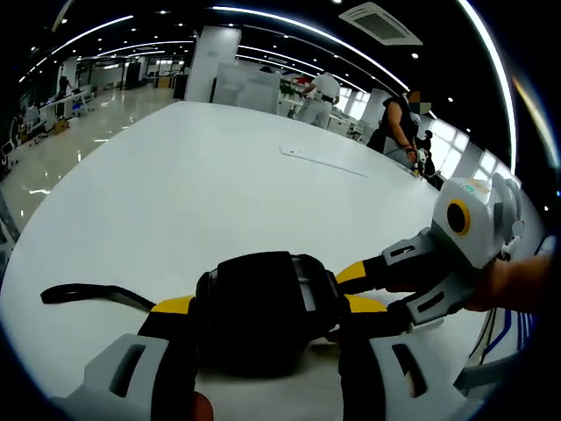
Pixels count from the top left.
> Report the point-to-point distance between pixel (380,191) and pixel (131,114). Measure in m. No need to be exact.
4.20 meters.
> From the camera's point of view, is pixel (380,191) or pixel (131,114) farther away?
Pixel (131,114).
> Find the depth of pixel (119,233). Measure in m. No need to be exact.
0.15 meters.
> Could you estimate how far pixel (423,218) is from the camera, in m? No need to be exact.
0.46 meters.
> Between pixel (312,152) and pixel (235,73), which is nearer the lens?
Pixel (312,152).
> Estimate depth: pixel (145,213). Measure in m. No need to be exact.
0.18 meters.
